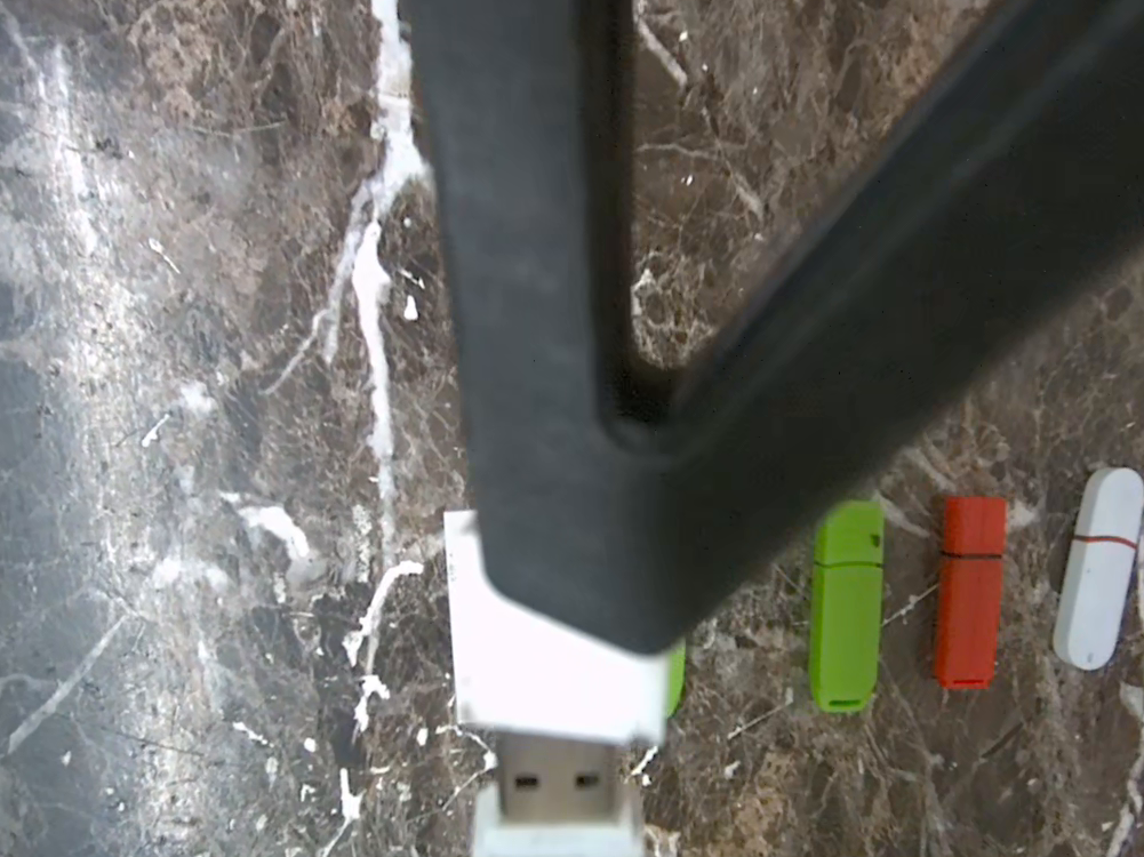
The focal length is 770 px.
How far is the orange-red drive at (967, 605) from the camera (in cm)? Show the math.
Actual size ≈ 5.5 cm
Opposite edges: (961, 688), (977, 497)
Apparent size = √((977 - 961)² + (688 - 497)²) = 192 px
Depth = focal length · actual size / apparent size = 770 · 5.5 / 192 = 22.1 cm
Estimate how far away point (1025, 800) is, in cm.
25.4
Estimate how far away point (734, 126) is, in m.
0.217
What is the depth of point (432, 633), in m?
0.218
